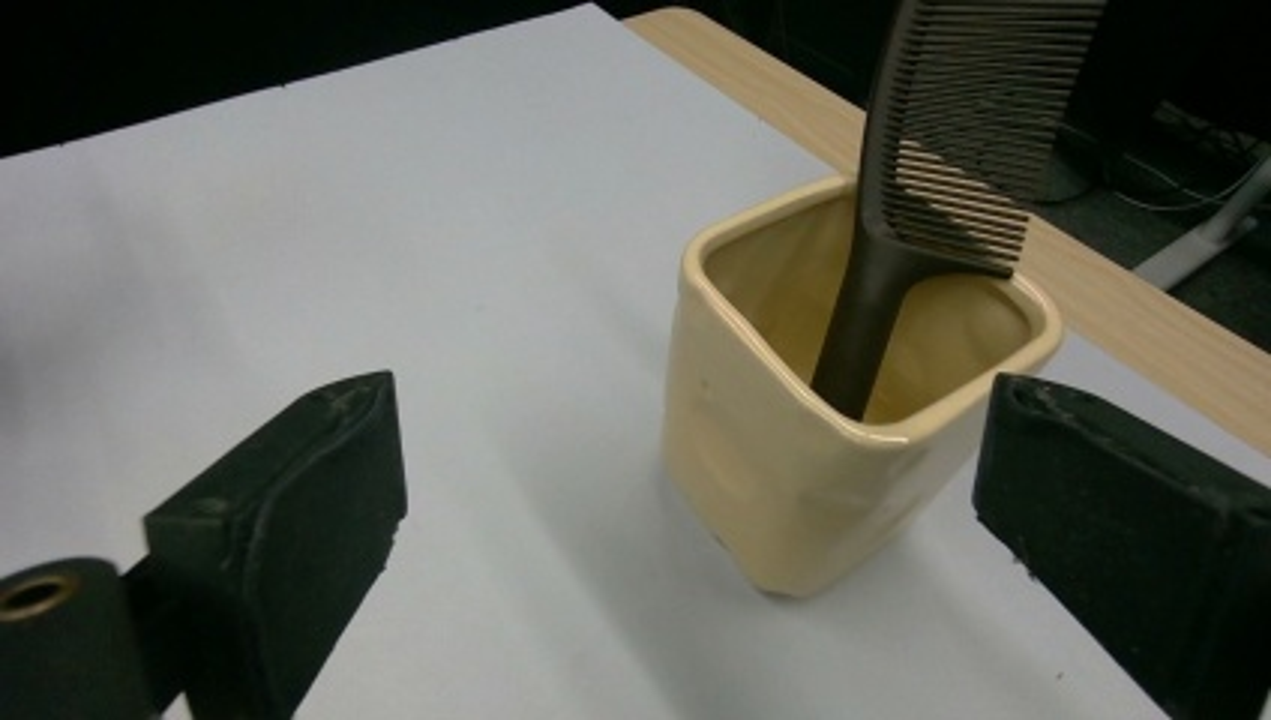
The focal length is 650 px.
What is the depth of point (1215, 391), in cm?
31.8
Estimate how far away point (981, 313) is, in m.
0.19
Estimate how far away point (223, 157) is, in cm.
38.2
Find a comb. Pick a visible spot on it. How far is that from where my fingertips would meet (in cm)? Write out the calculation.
Where the fingertips would meet: at (685, 397), depth ≈ 11.2 cm
Comb: at (981, 55), depth ≈ 17.3 cm
Ahead = object depth - fingertip depth = 17.3 - 11.2 = 6.1 cm
Right of the fingertips ≈ 8.4 cm
Down from the fingertips ≈ -8.8 cm
Distance = sqrt(ahead^2 + right^2 + down^2) = sqrt(6.1^2 + 8.4^2 + (-8.8)^2) = 13.6 cm
